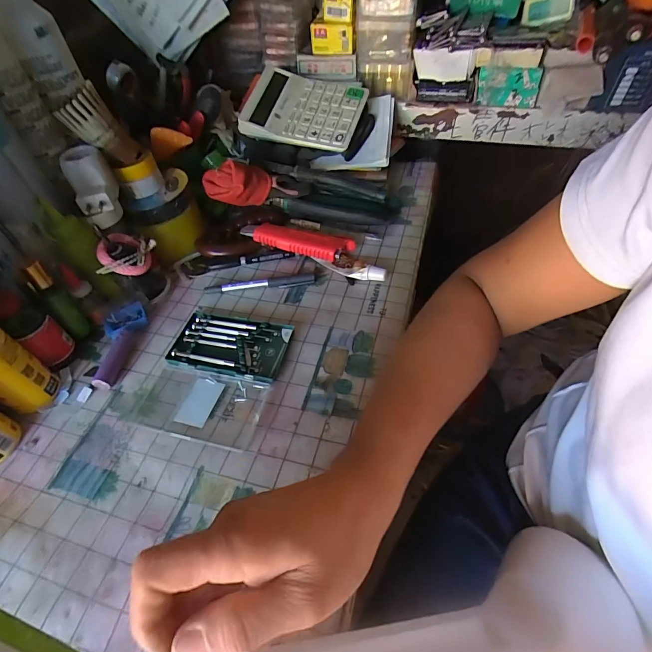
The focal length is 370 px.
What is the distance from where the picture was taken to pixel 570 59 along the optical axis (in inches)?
19.14

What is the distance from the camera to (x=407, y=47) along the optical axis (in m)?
0.562

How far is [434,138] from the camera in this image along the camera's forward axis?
1.993 feet

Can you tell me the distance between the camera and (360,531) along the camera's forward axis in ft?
0.618

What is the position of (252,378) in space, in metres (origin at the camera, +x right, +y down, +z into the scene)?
(-0.072, 0.051, 0.365)

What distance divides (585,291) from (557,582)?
212 mm

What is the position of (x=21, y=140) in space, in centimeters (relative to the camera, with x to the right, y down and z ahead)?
(-30.1, -18.4, 36.8)

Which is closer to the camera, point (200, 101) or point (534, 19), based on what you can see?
point (200, 101)

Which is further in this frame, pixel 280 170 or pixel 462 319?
pixel 280 170

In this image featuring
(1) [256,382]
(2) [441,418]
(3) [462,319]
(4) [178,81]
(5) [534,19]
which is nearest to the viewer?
(2) [441,418]

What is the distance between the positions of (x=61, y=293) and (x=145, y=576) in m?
0.335

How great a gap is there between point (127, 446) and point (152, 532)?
85mm

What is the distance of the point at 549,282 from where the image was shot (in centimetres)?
27.4

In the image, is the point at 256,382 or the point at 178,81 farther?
the point at 178,81

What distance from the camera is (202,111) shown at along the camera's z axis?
0.501 meters

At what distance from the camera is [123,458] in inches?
12.91

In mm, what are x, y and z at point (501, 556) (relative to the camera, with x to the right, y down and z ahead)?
(159, 208, 335)

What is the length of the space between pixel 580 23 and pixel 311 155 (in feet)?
1.394

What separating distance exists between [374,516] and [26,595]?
264mm

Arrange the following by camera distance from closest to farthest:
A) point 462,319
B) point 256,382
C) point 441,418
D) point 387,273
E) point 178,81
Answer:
point 441,418 → point 462,319 → point 256,382 → point 387,273 → point 178,81

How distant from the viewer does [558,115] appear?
520mm

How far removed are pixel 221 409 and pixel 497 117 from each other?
0.562 metres

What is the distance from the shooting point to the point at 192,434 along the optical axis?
336 millimetres
